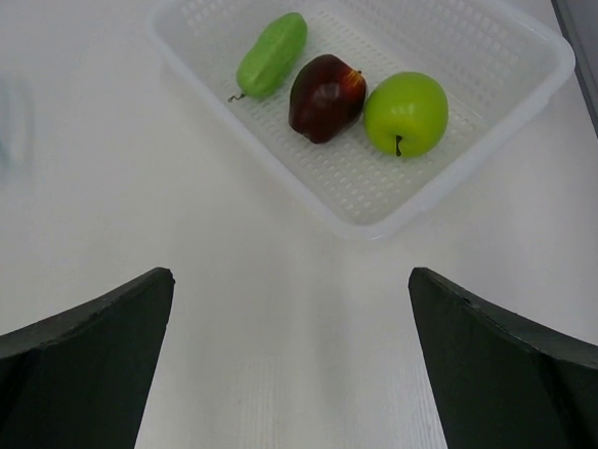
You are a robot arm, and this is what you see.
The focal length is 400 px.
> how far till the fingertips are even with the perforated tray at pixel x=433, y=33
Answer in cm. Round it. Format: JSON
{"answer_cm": 35}
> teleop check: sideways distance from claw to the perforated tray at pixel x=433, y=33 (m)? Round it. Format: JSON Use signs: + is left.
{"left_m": -0.15}
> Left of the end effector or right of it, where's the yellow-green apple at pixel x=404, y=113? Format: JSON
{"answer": "right"}
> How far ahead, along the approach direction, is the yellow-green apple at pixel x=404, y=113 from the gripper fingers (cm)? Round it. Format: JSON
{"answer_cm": 23}
